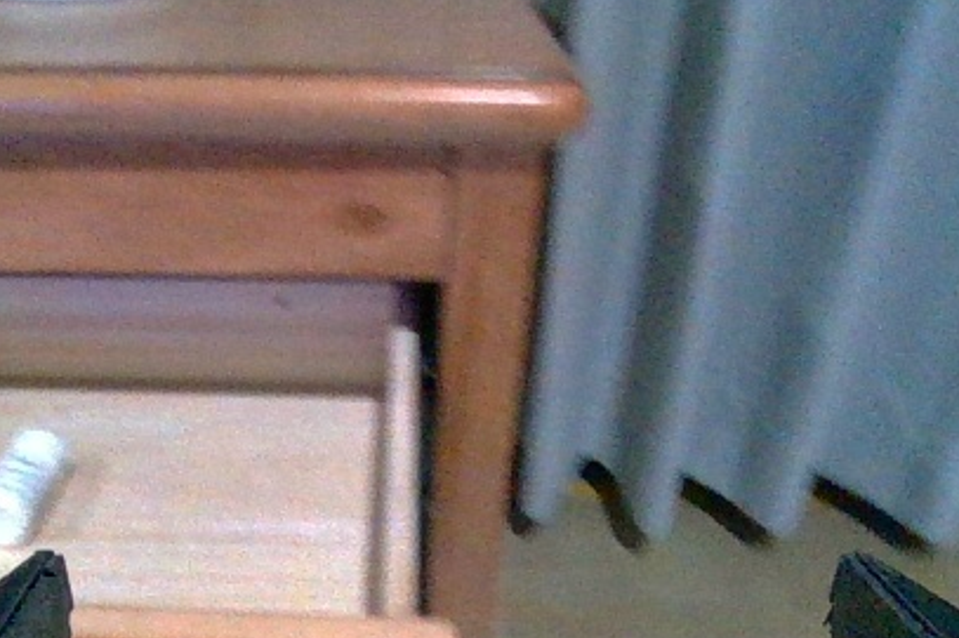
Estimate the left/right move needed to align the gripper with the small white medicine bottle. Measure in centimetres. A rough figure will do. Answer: 18 to the left
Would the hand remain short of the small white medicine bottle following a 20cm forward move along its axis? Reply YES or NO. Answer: YES
